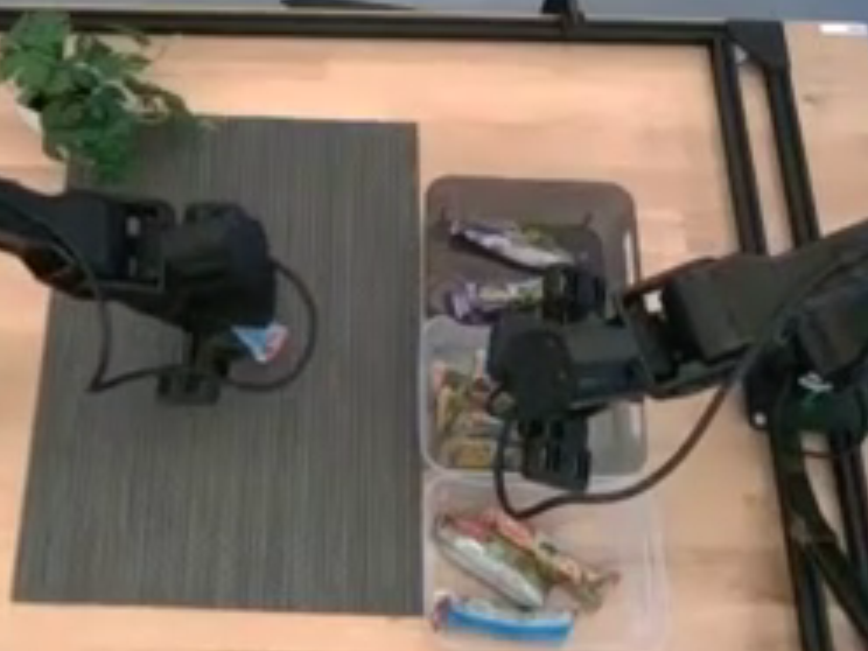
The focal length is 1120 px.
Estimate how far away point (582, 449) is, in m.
0.872
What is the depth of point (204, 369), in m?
0.959
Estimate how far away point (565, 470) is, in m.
0.860
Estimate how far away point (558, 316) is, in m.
0.914
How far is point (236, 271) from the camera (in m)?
0.856
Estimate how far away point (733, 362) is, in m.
0.735
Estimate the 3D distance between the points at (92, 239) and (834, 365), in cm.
60.4
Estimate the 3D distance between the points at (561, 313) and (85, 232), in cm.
39.1
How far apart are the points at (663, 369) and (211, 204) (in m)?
0.426
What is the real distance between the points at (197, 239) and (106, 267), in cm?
7.4
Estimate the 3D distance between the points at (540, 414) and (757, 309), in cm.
22.2
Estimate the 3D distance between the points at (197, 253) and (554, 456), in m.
0.316
